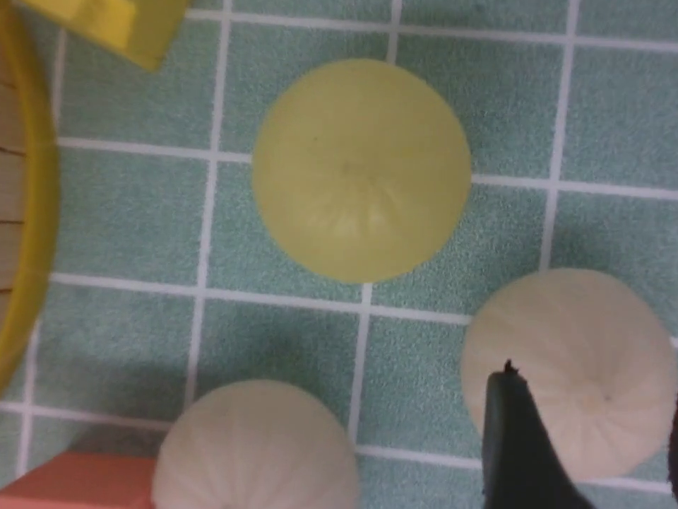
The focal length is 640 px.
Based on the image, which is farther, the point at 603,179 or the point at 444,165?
the point at 603,179

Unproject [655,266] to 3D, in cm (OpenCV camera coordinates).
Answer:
(8.6, 0.3, 17.4)

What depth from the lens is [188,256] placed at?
188mm

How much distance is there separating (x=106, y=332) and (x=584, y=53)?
0.157 meters

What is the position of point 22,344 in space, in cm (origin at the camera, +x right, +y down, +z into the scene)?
(-9.3, 2.7, 19.0)

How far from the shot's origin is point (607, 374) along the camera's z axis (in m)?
0.140

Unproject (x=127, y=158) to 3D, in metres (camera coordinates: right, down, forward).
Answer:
(-0.062, -0.028, 0.190)

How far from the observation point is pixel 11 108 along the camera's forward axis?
175 mm

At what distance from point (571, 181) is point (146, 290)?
12.5cm

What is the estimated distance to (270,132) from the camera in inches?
6.10

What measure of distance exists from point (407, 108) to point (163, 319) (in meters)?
0.094

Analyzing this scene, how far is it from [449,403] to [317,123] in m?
0.086

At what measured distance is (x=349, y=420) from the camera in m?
0.182

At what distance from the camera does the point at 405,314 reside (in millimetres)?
181

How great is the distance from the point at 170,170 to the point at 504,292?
10.1 cm

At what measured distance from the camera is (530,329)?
147 millimetres

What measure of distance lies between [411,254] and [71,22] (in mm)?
99

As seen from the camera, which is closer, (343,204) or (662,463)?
(343,204)

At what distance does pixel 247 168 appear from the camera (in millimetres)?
186

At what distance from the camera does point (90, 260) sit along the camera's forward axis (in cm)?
19.1

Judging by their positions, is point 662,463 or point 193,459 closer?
point 193,459
